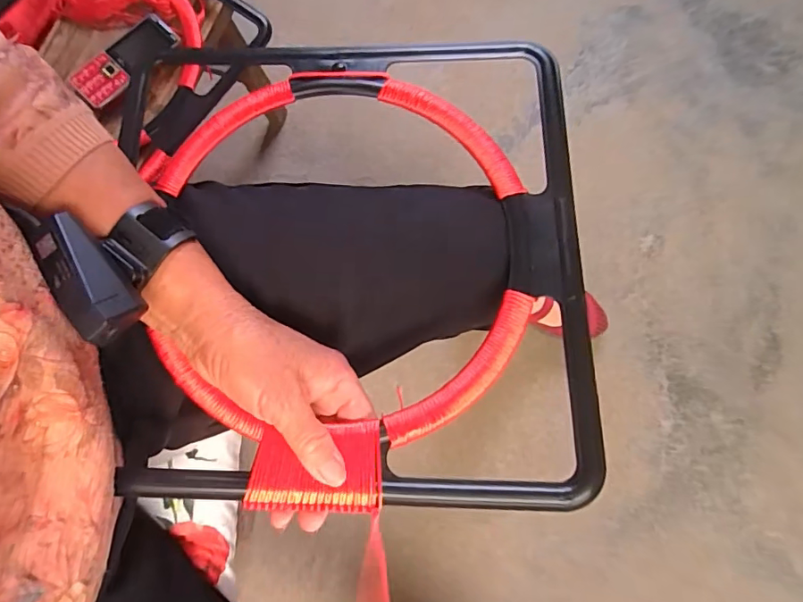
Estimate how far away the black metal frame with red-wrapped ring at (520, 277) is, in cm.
34.5
